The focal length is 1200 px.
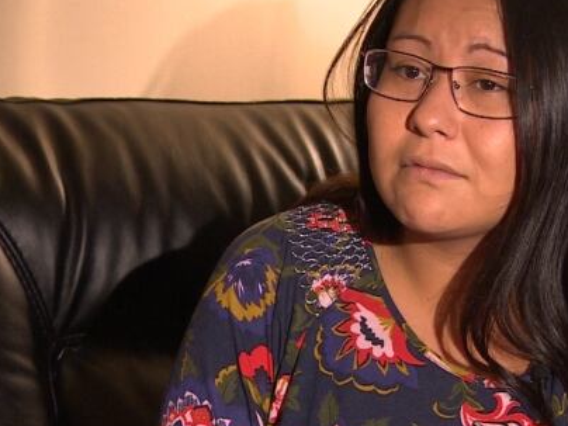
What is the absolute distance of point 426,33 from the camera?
115 centimetres

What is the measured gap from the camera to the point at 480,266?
3.94 feet

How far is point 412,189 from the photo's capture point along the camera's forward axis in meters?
1.12

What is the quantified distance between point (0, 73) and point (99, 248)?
49 cm

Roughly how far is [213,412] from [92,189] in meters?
0.36

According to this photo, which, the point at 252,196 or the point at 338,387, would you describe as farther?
the point at 252,196

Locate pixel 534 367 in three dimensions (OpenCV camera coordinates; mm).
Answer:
(244, 150, 1160)

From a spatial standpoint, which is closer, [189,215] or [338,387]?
[338,387]

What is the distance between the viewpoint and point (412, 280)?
1.23 meters

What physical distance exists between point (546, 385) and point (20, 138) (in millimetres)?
659

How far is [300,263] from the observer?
1225 mm

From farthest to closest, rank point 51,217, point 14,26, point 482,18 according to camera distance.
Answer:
point 14,26, point 51,217, point 482,18

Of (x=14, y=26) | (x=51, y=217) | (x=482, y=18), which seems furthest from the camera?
(x=14, y=26)

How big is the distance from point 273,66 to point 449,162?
37.3 inches

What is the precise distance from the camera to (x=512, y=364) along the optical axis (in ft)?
3.82

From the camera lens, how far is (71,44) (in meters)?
1.82

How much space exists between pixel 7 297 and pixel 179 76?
725 mm

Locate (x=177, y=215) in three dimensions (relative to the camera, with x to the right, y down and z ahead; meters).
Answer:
(-0.13, 0.00, 1.44)

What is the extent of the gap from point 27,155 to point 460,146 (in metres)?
0.53

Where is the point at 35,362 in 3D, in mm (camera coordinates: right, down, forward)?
(-263, 158, 1293)

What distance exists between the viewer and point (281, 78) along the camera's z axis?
6.66 feet

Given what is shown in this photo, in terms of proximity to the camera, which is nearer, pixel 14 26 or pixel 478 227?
pixel 478 227
